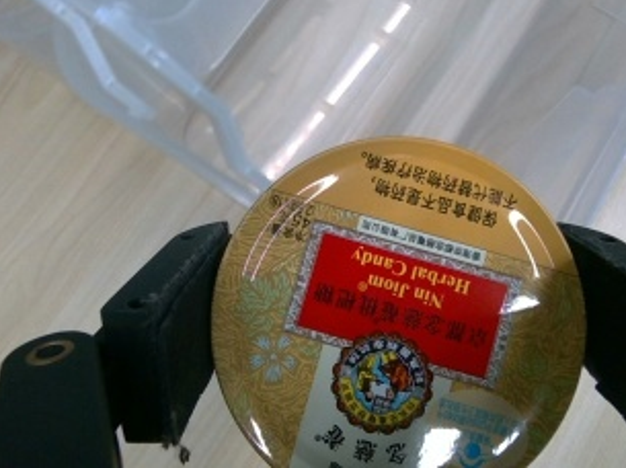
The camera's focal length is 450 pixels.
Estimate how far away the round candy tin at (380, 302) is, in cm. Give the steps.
True size ≈ 6.6 cm
Edge pixels: (216, 302), (581, 302)
Size in pixels = 581 - 216 = 365 px
Depth = focal length × true size / size in pixels = 450 × 6.6 / 365 = 8.1 cm
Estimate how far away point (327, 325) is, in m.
0.080
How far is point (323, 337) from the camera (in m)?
0.079
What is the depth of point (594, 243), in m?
0.088
